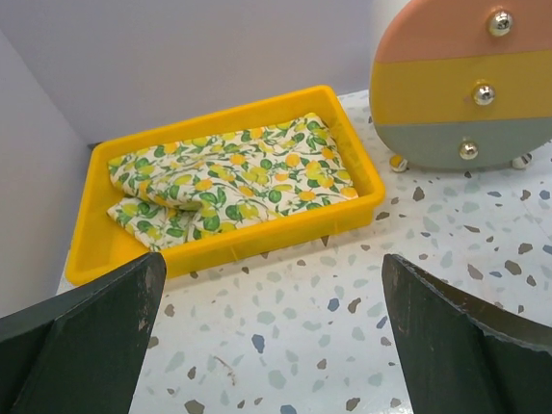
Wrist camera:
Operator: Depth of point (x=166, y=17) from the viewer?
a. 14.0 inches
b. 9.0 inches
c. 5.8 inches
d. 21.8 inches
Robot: d
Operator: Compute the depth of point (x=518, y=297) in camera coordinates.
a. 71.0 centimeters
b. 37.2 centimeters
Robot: b
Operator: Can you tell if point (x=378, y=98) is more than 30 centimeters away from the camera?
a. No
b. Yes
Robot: b
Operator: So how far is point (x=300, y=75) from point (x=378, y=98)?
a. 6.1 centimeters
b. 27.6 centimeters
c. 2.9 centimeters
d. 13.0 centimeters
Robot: b
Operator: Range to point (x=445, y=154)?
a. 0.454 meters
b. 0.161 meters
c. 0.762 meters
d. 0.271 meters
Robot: a
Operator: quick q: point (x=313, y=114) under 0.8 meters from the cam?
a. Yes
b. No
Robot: a
